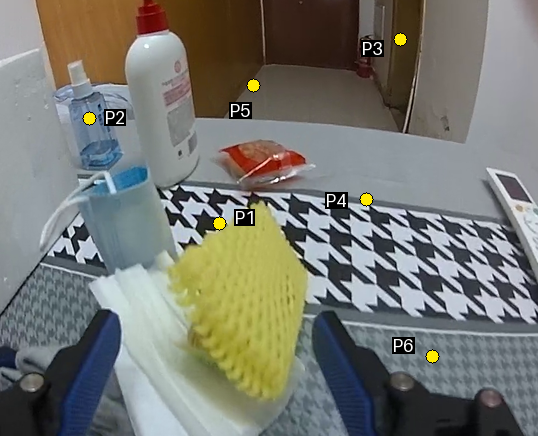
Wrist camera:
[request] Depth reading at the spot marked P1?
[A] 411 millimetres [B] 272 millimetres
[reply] B
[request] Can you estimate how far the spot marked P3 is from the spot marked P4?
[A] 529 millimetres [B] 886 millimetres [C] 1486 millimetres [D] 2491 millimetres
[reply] D
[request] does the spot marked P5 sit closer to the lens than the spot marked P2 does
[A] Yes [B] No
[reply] B
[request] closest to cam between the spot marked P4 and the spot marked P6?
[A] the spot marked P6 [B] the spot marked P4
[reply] A
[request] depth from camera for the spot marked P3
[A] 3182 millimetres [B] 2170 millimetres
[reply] B
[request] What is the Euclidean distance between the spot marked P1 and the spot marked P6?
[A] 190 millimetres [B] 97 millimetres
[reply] A
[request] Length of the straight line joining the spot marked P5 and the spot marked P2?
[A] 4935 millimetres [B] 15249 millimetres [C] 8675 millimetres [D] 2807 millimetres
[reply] D
